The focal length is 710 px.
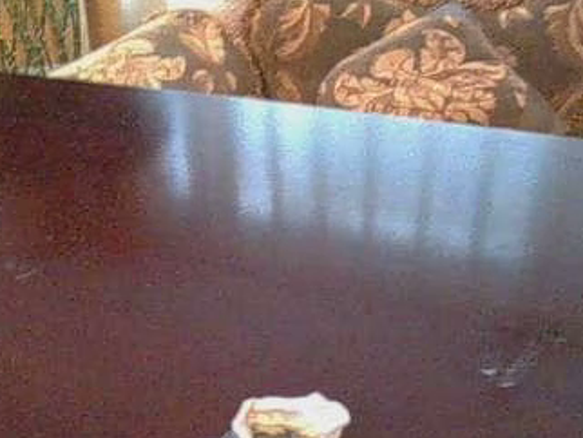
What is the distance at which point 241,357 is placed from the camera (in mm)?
272

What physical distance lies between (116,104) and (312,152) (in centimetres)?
17.3

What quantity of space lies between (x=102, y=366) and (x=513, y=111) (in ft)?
3.665

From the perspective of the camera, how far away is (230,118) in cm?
48.8

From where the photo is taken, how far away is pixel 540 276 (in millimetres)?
320

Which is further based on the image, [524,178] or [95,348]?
[524,178]

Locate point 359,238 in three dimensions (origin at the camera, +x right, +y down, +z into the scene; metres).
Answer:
(0.032, 0.010, 0.349)

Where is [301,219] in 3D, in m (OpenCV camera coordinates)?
(0.004, 0.001, 0.364)

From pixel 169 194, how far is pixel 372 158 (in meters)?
0.122

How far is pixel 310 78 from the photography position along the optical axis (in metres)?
1.504

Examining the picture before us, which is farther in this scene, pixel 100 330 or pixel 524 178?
pixel 524 178

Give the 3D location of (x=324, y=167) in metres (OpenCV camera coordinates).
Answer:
(0.018, -0.029, 0.418)

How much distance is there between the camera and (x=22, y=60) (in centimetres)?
196.8

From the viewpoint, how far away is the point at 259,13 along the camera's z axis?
1.561 m

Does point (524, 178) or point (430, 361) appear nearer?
point (430, 361)

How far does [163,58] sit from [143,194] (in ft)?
3.454

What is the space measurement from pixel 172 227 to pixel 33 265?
0.073m

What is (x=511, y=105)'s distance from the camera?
1.268m

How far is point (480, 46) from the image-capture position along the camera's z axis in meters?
1.359

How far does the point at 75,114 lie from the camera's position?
0.510 m

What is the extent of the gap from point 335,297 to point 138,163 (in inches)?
7.15
